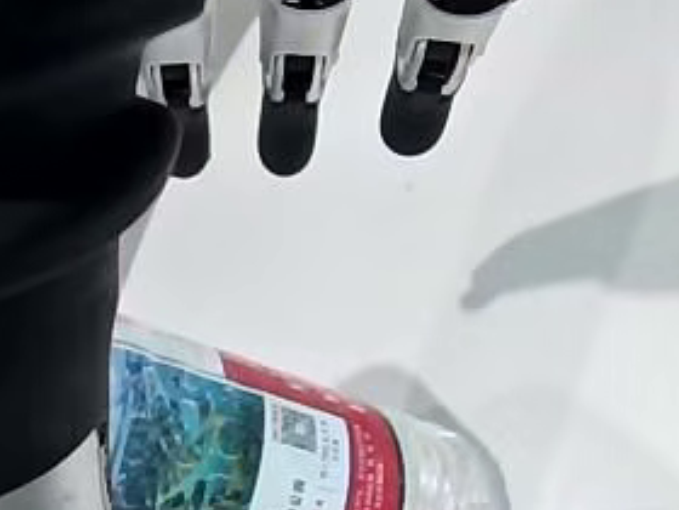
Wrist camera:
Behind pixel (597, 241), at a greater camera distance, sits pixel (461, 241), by 4.9 cm.
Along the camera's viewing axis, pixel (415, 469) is 20.2 cm out.
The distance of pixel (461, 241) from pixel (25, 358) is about 23.4 cm.
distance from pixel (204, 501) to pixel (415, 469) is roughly 6.8 cm
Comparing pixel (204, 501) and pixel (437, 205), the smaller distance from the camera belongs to pixel (204, 501).
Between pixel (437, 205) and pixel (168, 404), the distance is 17.0 cm.
